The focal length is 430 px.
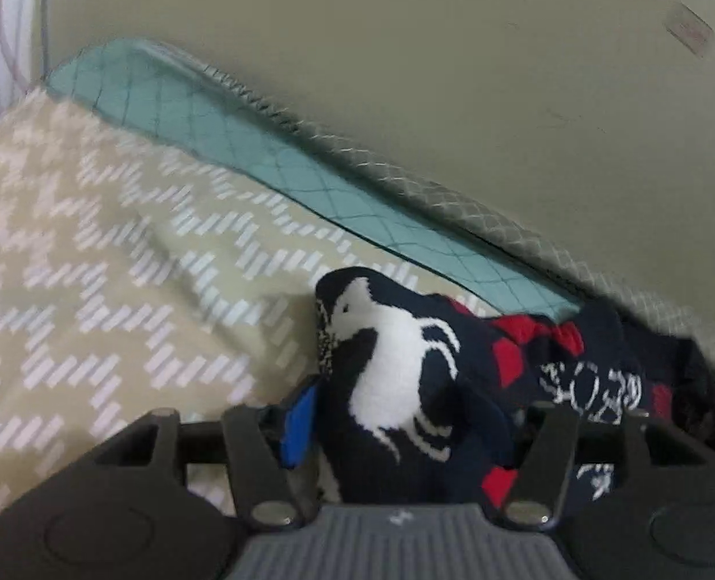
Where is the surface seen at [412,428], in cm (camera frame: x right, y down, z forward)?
(1.6, 4.1, 12.1)

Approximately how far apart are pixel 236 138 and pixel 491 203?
19.1 cm

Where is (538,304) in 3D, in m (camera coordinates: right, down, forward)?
(0.116, 0.010, 0.260)

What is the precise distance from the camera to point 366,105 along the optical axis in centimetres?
29.2

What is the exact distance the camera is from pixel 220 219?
0.213 m

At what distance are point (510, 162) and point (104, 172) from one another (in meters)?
0.270

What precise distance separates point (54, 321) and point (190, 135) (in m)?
0.163

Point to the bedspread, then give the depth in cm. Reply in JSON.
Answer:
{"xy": [73, 258], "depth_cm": 17.1}

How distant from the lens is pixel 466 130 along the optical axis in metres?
0.283

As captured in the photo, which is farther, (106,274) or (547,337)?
(547,337)

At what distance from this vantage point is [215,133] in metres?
0.269

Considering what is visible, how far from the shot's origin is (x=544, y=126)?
26.3 cm

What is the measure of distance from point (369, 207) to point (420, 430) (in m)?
0.176

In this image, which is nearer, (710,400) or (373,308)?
(373,308)

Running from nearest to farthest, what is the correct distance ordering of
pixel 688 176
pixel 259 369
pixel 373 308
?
pixel 373 308 < pixel 259 369 < pixel 688 176

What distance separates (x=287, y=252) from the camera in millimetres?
212

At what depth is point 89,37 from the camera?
11.94 inches

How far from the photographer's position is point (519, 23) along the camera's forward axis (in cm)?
22.6
